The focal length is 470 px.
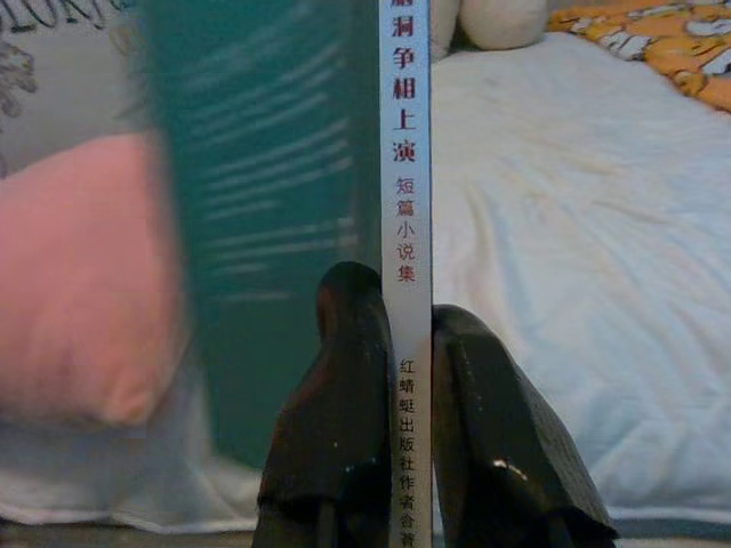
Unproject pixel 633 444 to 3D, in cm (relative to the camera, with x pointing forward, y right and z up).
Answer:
(30.4, 17.3, -11.1)

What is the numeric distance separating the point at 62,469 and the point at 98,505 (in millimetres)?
39

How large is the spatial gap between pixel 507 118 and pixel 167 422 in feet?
2.194

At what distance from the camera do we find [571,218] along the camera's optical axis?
48.3 cm

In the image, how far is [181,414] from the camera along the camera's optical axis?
0.359 metres

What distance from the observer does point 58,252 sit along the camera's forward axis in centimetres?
32.3

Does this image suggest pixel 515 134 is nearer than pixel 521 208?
No

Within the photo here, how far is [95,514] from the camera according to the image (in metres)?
0.348

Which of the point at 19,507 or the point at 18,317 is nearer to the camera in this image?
the point at 18,317

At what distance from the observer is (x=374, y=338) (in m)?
0.076

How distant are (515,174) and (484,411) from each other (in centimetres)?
56.9

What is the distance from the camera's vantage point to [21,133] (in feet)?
1.735

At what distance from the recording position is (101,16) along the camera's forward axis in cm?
69.5

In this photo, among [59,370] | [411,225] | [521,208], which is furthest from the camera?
[521,208]

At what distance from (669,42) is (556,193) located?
61.6cm

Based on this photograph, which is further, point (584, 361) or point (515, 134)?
point (515, 134)

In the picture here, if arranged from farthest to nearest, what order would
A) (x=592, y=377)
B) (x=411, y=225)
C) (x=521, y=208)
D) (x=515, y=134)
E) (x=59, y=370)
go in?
(x=515, y=134)
(x=521, y=208)
(x=592, y=377)
(x=59, y=370)
(x=411, y=225)

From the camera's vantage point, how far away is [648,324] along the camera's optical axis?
0.351m

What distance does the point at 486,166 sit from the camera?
2.034 ft

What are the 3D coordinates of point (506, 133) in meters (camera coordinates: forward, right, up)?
(0.706, 0.209, 0.217)

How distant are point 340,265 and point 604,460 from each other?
28.7cm

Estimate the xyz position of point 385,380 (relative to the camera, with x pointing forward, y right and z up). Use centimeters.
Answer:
(6.8, 0.2, -1.5)
